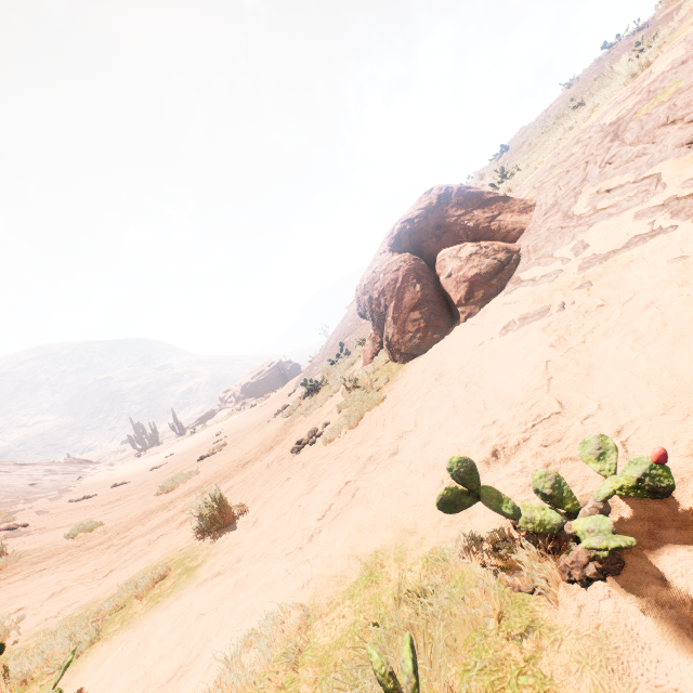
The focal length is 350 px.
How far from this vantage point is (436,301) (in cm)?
572

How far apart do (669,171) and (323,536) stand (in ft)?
16.5

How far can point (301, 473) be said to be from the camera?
165 inches

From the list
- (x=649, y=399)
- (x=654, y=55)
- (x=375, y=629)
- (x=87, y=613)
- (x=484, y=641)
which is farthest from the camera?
(x=654, y=55)

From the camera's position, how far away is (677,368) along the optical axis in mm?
1927

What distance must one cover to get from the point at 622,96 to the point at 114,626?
9.84 metres

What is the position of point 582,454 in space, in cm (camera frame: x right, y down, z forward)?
(100, 46, 147)

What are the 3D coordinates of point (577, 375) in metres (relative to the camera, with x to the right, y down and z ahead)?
(1.64, 0.20, 2.46)

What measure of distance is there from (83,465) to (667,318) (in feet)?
103

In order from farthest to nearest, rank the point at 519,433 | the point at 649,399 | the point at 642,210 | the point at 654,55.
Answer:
the point at 654,55
the point at 642,210
the point at 519,433
the point at 649,399

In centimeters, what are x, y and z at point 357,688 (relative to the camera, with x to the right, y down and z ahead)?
(4, 124, 125)

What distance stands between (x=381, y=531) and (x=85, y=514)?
32.5ft

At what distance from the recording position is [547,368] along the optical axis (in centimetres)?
277

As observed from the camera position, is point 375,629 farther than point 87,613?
No

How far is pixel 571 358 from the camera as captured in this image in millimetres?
2654

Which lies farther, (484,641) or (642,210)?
(642,210)

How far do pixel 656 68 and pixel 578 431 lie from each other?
697 centimetres

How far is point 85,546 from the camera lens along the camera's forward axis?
5.58 metres

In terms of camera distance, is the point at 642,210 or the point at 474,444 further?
the point at 642,210

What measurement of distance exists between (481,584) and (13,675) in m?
3.44

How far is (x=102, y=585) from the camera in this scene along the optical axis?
12.4 feet

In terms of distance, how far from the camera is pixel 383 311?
6227 mm

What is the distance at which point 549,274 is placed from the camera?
14.1ft
